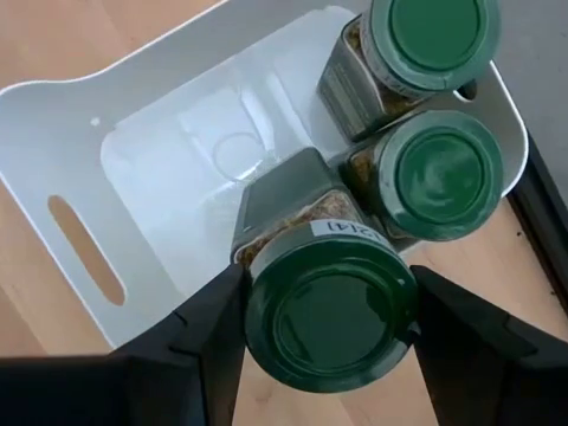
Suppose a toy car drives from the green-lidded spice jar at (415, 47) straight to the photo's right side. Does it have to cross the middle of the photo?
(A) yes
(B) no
(B) no
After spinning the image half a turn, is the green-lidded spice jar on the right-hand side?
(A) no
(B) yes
(A) no
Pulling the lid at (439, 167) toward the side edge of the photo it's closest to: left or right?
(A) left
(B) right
(B) right
